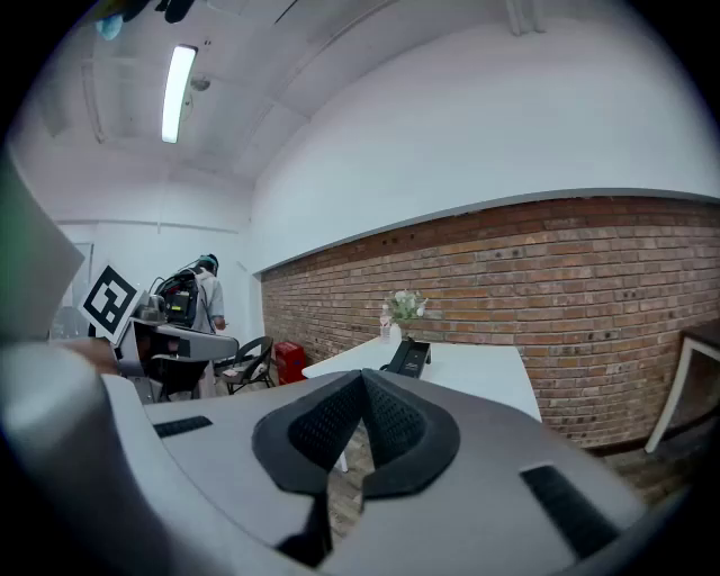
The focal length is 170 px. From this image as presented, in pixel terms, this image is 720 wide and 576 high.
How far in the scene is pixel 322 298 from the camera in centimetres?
153.9

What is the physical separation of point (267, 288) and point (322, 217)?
1689 mm

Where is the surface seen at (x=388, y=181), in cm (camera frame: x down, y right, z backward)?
(-62.6, 16.5, -91.2)

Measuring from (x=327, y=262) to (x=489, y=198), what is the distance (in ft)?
4.091

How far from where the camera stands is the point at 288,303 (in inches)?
77.66

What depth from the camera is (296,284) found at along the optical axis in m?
1.834

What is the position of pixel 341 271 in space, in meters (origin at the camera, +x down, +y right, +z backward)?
(-0.123, -0.159, -1.374)

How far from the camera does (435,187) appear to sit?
2.442 ft

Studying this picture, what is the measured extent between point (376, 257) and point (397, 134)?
32.62 inches

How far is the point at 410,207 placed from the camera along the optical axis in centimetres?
83.9

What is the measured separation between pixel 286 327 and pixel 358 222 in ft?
5.383

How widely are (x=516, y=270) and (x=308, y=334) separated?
1.768m

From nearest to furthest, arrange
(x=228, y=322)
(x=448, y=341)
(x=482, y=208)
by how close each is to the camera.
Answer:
1. (x=482, y=208)
2. (x=448, y=341)
3. (x=228, y=322)

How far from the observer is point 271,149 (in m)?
2.001

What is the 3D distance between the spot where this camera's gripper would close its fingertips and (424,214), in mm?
870

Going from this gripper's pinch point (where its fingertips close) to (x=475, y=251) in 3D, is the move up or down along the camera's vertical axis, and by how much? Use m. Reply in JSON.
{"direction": "up", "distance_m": 0.234}

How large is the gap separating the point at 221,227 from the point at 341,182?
2447mm

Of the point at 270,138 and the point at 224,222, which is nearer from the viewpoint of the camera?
the point at 270,138

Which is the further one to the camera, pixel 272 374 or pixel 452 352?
pixel 272 374

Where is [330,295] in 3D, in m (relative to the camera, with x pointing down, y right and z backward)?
(0.076, -0.269, -1.468)

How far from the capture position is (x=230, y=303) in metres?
2.315

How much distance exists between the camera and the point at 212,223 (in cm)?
217.2

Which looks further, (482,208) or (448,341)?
(448,341)

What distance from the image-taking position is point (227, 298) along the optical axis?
2.296 meters

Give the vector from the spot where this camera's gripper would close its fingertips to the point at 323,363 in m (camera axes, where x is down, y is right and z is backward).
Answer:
(0.303, -0.166, -0.627)

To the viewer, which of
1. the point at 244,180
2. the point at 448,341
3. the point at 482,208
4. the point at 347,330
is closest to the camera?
the point at 482,208

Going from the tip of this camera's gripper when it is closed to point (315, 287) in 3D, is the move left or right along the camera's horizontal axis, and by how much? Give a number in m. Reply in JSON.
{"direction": "left", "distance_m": 0.431}
